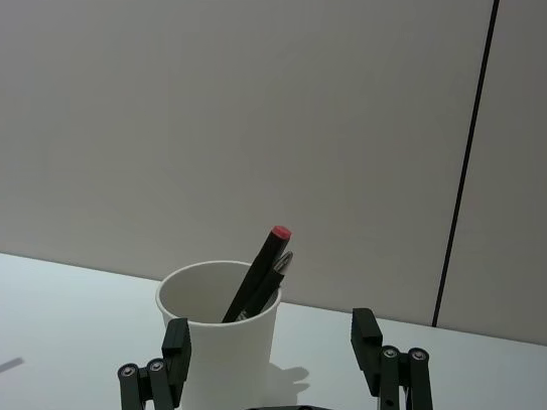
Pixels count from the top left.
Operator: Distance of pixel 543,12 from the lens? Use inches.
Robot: 12.7 in
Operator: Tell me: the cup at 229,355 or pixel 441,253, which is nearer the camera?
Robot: The cup at 229,355
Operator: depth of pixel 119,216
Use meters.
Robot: 0.480 m
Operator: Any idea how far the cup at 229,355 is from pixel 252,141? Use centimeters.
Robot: 22.5 cm
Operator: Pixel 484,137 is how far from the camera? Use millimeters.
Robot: 361 mm
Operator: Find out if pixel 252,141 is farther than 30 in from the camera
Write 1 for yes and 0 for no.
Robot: 0
